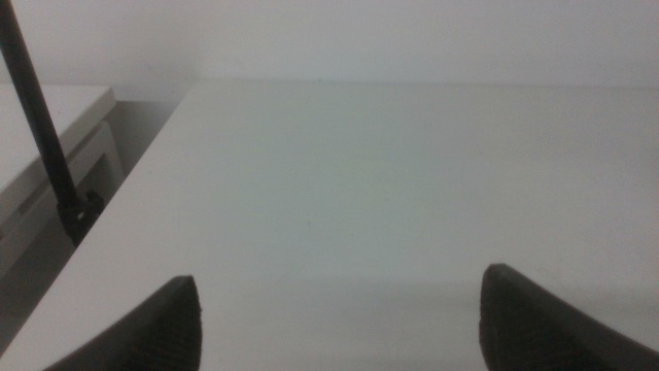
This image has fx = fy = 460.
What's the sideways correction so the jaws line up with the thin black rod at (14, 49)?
27.1 centimetres to the left
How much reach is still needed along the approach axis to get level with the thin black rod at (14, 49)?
31.6 centimetres
